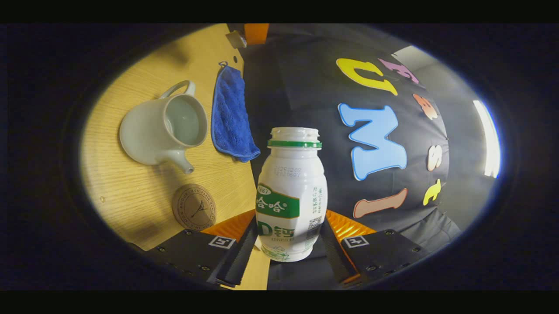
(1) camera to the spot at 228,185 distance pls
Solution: Its depth is about 30.4 centimetres.
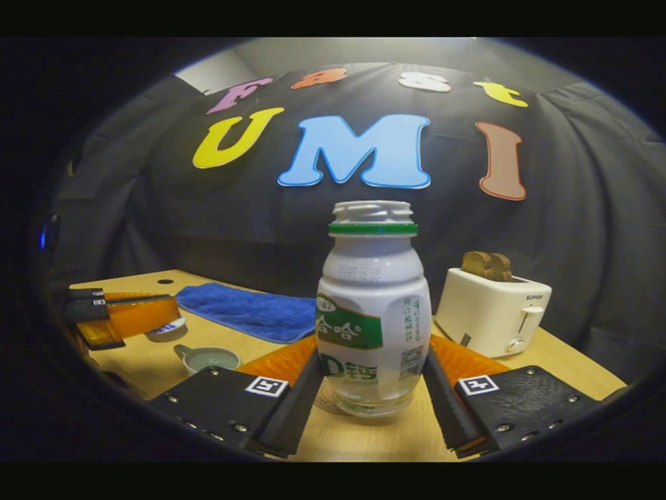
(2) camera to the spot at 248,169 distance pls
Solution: Its depth is about 51.5 centimetres.
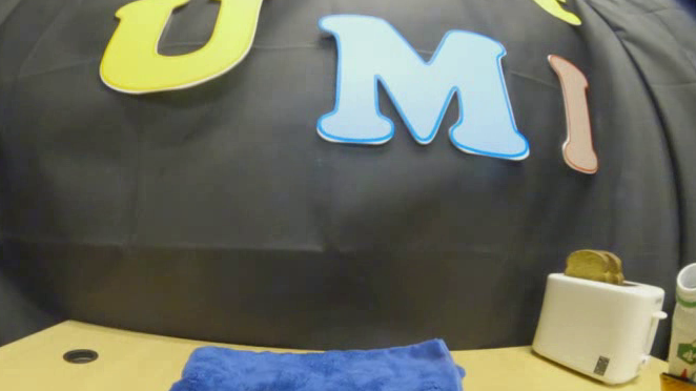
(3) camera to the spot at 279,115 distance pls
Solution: Its depth is about 59.0 centimetres.
